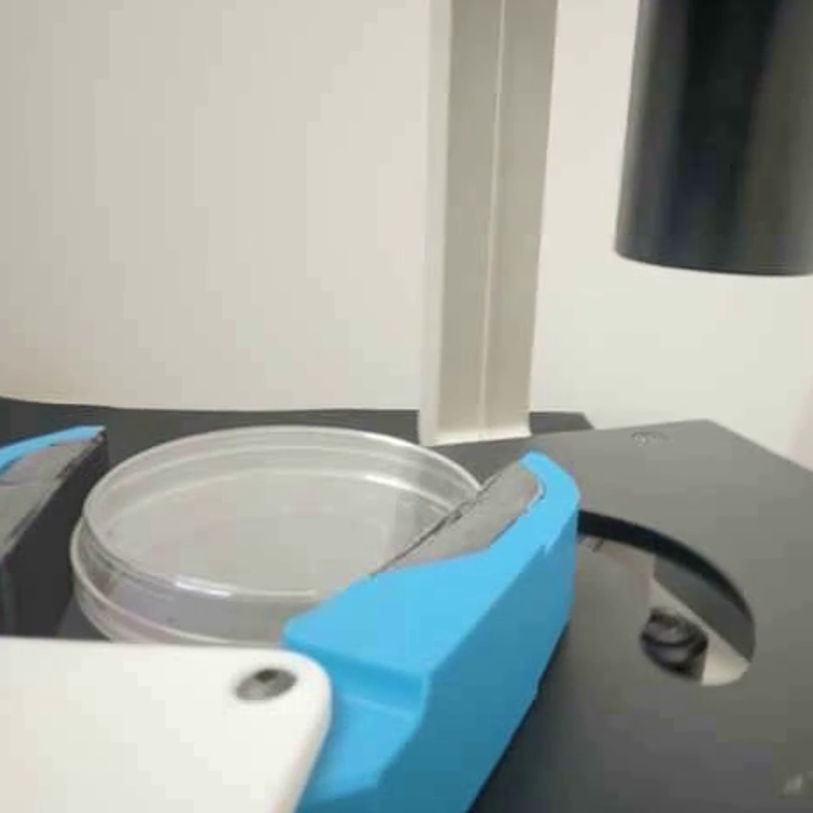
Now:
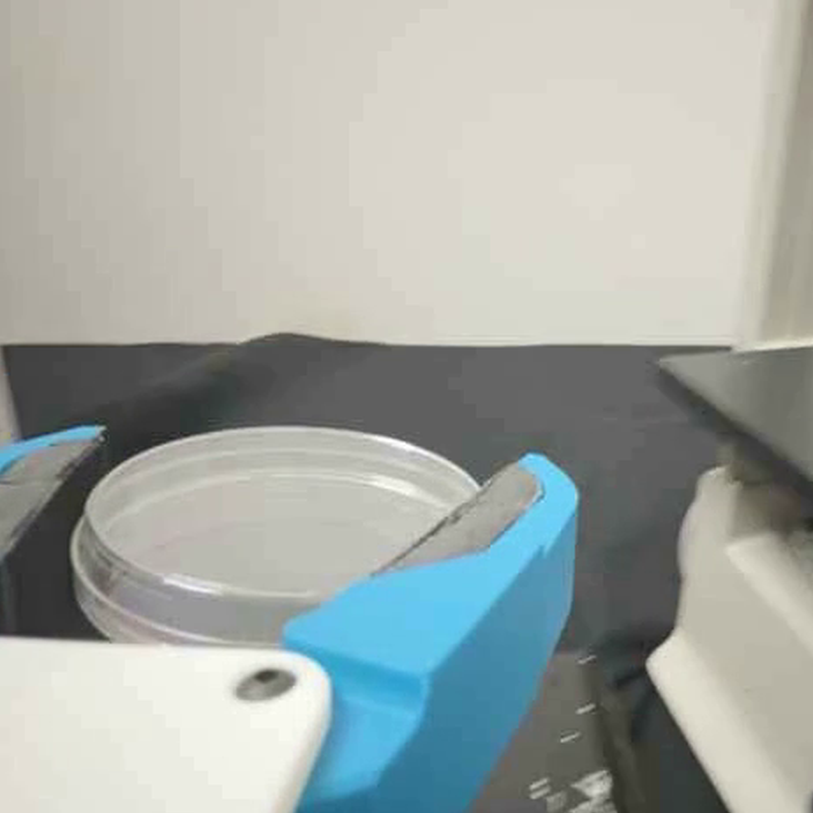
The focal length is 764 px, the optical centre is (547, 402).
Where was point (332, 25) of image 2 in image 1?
out of view
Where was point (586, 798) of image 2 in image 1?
out of view
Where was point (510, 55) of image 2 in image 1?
out of view
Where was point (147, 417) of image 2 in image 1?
out of view
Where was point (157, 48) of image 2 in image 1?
out of view
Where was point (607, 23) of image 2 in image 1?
out of view
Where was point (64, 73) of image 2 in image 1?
out of view
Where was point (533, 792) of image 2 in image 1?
out of view
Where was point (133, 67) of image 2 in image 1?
out of view
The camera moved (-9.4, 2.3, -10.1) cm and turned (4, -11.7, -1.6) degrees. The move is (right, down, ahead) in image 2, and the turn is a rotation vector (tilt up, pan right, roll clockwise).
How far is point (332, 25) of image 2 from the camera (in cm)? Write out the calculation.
Match in image 1: out of view, so can't triangulate
Estimated depth ≈ 80.4 cm
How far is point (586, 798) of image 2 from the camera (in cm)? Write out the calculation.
Match in image 1: out of view, so can't triangulate
Estimated depth ≈ 20.2 cm
